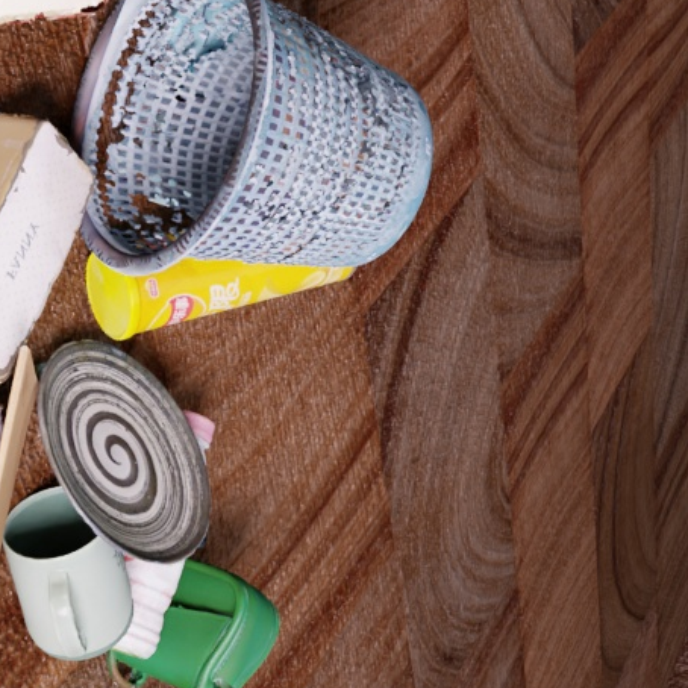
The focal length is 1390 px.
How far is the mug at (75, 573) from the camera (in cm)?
101.3
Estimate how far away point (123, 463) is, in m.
1.052
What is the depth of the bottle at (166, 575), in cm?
112.6
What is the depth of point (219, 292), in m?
1.048
